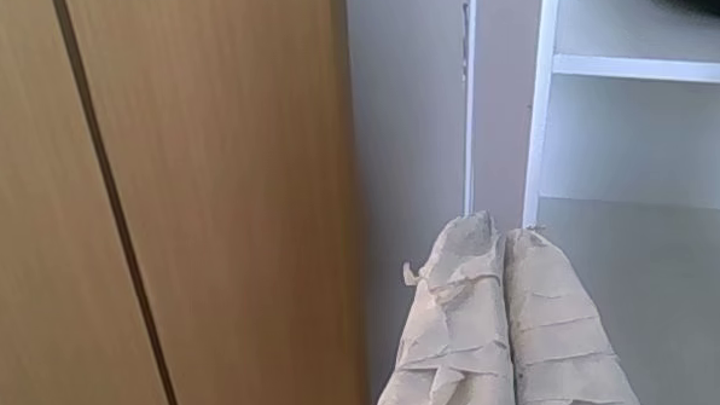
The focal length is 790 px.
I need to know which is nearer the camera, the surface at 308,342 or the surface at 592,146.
surface at 308,342
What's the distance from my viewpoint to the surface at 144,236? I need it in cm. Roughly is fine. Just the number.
55
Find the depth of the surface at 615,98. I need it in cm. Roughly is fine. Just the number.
124
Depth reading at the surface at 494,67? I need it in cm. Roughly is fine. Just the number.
61
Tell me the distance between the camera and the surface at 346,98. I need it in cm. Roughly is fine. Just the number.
48
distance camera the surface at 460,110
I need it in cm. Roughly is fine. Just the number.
62
